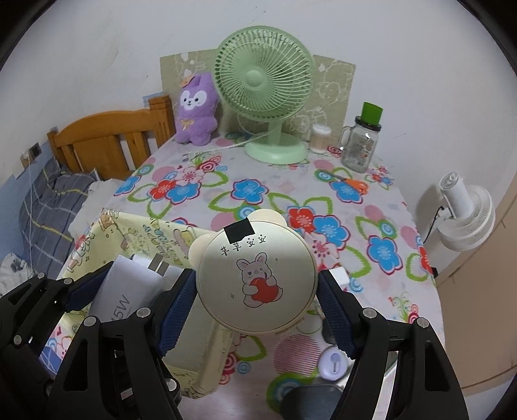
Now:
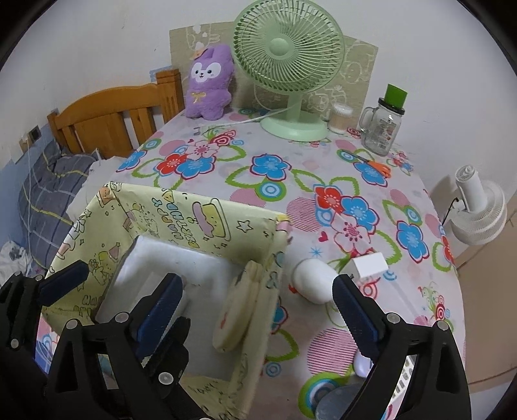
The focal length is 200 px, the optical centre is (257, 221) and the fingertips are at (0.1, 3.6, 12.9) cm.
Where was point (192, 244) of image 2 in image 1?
[176, 262]
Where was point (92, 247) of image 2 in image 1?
[96, 263]
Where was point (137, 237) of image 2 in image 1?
[133, 255]
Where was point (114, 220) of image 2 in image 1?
[113, 241]
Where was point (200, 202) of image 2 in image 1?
[179, 229]
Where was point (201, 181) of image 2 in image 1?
[187, 205]
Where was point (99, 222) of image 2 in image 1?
[101, 243]
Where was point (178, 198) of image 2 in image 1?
[163, 225]
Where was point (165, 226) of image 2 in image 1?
[154, 247]
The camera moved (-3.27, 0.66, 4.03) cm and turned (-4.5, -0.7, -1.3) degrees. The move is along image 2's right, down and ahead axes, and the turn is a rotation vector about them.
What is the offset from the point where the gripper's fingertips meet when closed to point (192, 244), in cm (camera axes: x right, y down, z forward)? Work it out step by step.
Match in image 1: (176, 262)
Lens distortion: too large to triangulate
Depth: about 20.6 cm
Right of the camera: about -7.0 cm
Down from the camera: about 2.5 cm
Offset = (right, down, depth) - fingertips = (-7.0, 2.5, 20.6) - (0.1, 3.6, 12.9) = (-7.1, -1.1, 7.7) cm
Between the fingers? no
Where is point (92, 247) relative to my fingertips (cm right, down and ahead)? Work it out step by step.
Match in image 1: (96, 263)
Lens distortion: too large to triangulate
Depth: about 15.5 cm
Right of the camera: about -17.2 cm
Down from the camera: about 2.7 cm
Offset = (right, down, depth) - fingertips = (-17.2, 2.7, 15.5) - (0.1, 3.6, 12.9) = (-17.3, -0.9, 2.6) cm
Between the fingers? no
